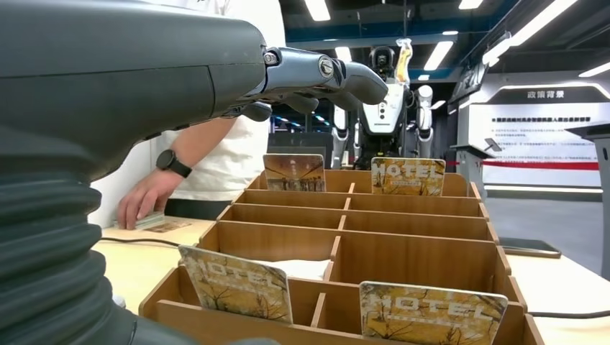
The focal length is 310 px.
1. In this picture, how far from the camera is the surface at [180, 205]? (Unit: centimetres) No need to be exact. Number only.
70
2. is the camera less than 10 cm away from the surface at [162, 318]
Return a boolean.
False
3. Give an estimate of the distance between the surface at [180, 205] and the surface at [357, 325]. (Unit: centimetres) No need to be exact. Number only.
62
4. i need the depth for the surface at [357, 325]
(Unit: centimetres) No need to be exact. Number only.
16
